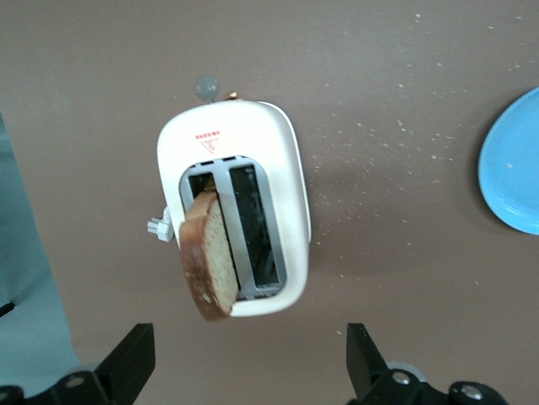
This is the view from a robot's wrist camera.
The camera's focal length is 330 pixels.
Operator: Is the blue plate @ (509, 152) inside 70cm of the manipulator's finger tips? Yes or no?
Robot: Yes.
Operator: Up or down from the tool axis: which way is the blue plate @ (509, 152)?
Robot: Up.
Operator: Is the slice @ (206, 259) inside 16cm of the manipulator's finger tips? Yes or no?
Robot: Yes.
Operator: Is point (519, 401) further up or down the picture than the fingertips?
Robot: Down.
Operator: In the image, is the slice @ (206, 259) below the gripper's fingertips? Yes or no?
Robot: No.
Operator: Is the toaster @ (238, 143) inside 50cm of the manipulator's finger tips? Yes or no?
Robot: Yes.
